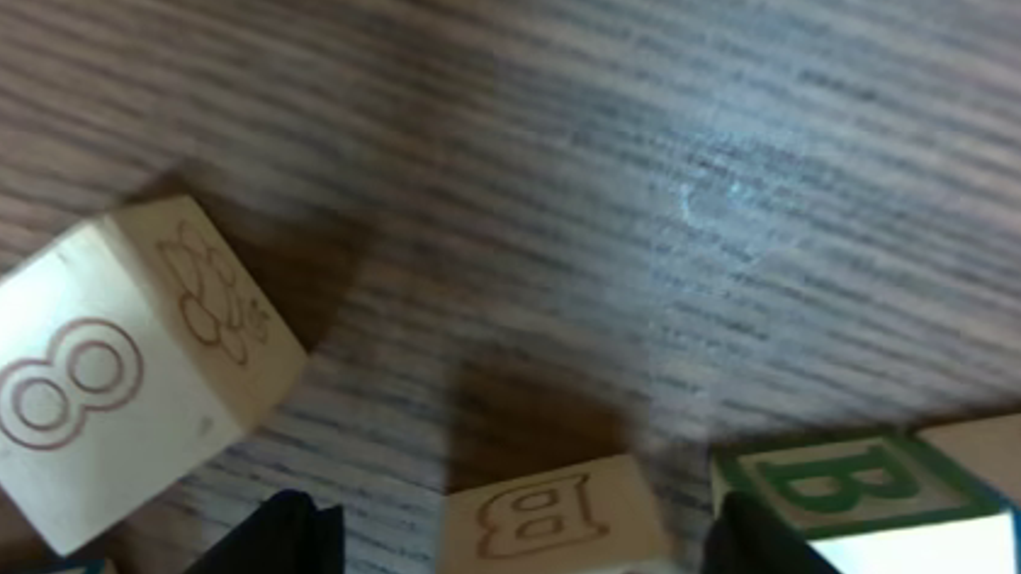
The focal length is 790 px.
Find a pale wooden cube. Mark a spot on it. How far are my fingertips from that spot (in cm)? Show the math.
Where the fingertips would meet: pixel (488, 539), depth: about 9.5 cm
Pale wooden cube: pixel (117, 358), depth: about 9.1 cm
Ahead = object depth - fingertip depth = 9.1 - 9.5 = -0.4 cm
Right of the fingertips: about -4.3 cm
Down from the fingertips: about -2.2 cm
Total distance = sqrt(ahead^2 + right^2 + down^2) = sqrt((-0.4)^2 + (-4.3)^2 + (-2.2)^2) = 4.8 cm
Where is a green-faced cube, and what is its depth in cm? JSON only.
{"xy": [900, 521], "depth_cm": 9.6}
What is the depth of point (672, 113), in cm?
11.7
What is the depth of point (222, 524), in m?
0.126
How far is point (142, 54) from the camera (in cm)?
11.6
